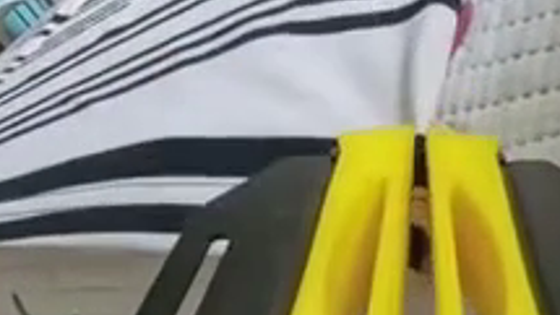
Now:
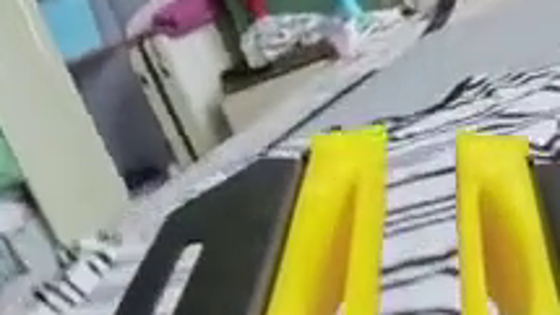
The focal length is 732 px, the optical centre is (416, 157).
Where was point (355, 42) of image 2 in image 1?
out of view
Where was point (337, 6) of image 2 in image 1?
out of view
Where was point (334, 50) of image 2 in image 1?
out of view
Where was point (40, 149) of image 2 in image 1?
out of view
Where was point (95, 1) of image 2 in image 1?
out of view
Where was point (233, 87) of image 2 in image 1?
out of view
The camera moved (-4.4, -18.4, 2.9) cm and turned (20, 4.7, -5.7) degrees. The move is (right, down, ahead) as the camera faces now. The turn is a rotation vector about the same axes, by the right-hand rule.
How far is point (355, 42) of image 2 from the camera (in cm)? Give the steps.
Match in image 1: out of view, so can't triangulate
Estimated depth: about 304.5 cm
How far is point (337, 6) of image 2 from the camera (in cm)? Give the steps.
Match in image 1: out of view, so can't triangulate
Estimated depth: about 335.5 cm
